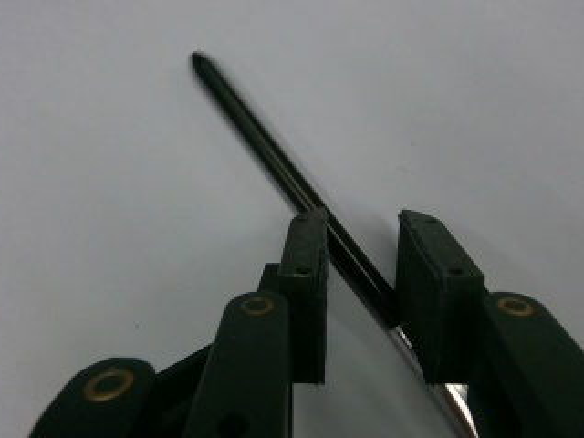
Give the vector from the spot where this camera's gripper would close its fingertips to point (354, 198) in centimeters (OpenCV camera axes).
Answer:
(-0.1, -1.3, 0.6)

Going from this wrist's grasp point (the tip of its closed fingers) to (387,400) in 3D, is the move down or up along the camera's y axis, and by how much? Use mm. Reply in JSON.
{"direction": "down", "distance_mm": 41}

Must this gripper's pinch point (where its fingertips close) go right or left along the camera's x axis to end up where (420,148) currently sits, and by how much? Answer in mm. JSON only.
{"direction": "right", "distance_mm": 20}

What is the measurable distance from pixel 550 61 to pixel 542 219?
0.058 metres

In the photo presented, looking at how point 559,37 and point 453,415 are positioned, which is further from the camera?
point 559,37

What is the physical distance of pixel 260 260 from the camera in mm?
113

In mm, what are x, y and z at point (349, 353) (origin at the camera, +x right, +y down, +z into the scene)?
(15, 36, 105)

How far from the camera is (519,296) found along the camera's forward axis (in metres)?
0.066

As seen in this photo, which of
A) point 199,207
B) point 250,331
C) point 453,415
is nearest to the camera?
point 250,331

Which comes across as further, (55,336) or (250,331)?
(55,336)

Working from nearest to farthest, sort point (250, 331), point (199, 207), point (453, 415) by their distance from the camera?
point (250, 331) → point (453, 415) → point (199, 207)

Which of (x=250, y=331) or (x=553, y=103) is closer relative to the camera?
(x=250, y=331)

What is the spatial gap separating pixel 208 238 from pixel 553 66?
0.413 feet

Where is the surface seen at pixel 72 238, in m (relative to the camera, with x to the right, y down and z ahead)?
(-0.062, 0.005, 0.118)

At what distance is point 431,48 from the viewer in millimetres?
130

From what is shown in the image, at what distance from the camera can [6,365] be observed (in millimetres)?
109

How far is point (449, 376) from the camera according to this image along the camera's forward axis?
71mm

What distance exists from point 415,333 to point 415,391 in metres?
0.030

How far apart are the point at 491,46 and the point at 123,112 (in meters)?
0.123

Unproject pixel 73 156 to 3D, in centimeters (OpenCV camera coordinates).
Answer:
(-6.5, -1.9, 12.6)

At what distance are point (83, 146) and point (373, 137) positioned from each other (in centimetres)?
8.9

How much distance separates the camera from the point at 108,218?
120 millimetres

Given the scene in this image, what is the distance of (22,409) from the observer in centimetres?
10.6

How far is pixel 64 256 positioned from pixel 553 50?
168mm

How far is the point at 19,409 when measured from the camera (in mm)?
106

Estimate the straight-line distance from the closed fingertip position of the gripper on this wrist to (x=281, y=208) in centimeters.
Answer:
2.5

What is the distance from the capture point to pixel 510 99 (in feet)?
0.404
